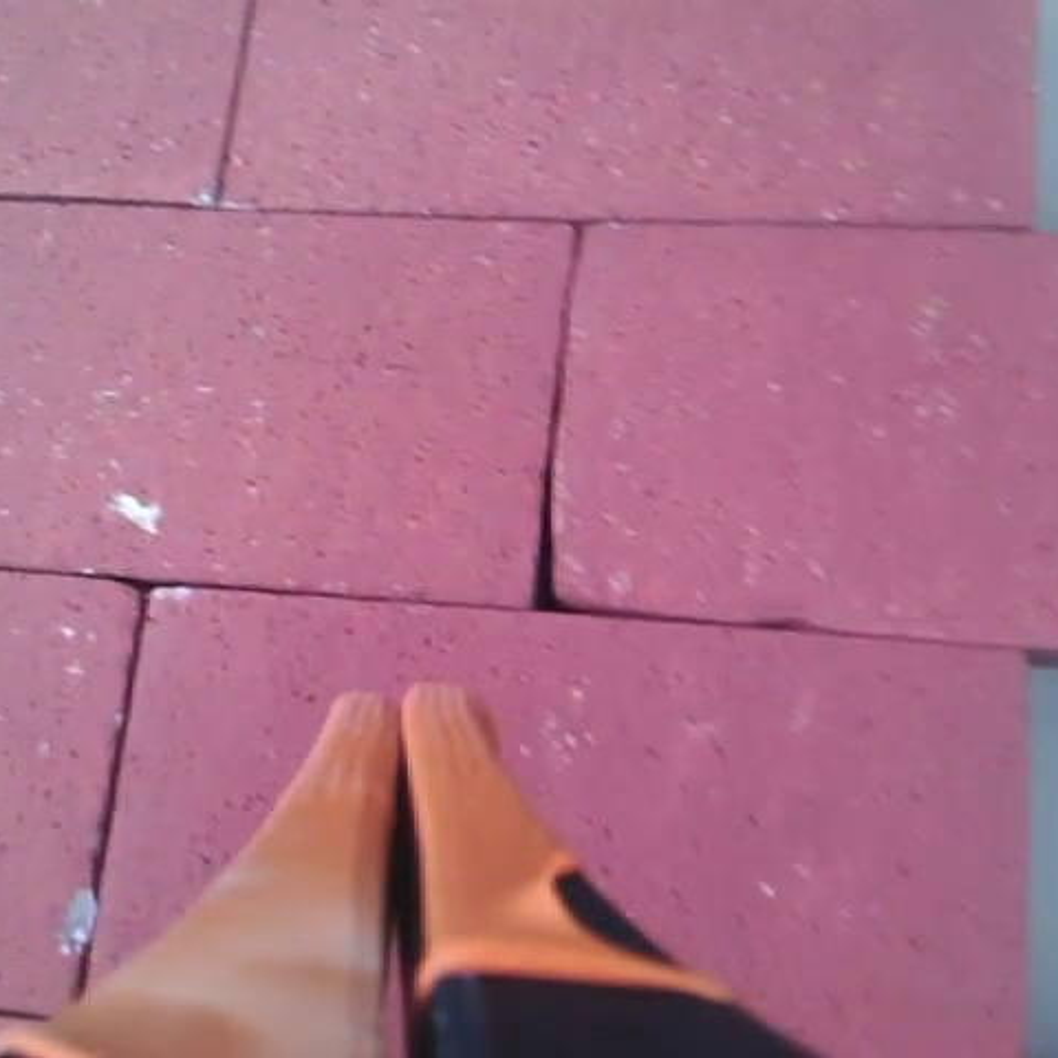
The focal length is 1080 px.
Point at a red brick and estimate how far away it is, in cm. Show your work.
Location: (543, 109)
Edge pixels: (241, 112), (1030, 112)
Apparent size = 1030 - 241 = 789 px
Actual size: about 23.1 cm
Depth = focal length * actual size / apparent size = 1080 * 23.1 / 789 = 31.6 cm
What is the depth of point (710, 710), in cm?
28.5
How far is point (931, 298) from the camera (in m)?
0.300
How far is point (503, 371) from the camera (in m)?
0.315
